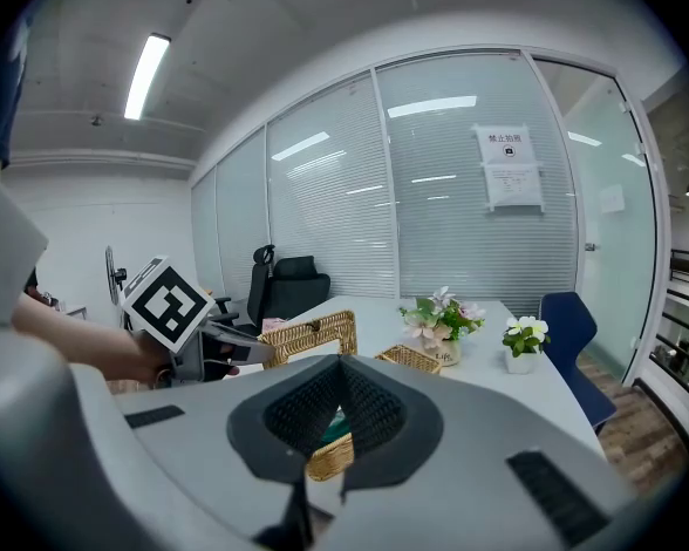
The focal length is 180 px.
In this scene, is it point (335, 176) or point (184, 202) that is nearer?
point (335, 176)

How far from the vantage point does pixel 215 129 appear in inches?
71.95

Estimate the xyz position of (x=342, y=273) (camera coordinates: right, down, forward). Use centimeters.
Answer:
(-1.2, -1.2, 121.3)

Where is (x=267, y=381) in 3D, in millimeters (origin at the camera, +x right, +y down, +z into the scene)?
(-36, 50, 73)

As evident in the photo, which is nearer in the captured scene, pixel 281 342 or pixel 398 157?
pixel 281 342

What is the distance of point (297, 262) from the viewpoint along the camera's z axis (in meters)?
1.262

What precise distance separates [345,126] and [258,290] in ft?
4.529

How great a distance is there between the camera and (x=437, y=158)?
82.9 centimetres

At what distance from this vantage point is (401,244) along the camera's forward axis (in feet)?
3.326

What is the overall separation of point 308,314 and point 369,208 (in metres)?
0.731

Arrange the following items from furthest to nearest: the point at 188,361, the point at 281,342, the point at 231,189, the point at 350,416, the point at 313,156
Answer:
1. the point at 231,189
2. the point at 313,156
3. the point at 281,342
4. the point at 188,361
5. the point at 350,416

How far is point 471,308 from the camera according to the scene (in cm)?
40.7

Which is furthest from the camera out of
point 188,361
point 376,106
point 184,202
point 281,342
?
point 184,202

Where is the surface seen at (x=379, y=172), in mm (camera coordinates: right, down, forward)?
(217, -631, 987)

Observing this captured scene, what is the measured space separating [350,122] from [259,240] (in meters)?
1.292

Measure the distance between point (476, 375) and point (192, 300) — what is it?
572mm

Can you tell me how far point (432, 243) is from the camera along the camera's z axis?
3.057 feet

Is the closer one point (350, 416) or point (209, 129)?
point (350, 416)

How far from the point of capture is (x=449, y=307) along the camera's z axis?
1.368 feet

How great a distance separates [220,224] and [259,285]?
1.360 metres

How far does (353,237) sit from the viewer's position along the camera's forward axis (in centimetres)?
113.7

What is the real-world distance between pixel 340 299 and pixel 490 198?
3.446 ft

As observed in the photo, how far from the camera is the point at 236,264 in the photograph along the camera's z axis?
1.871 metres
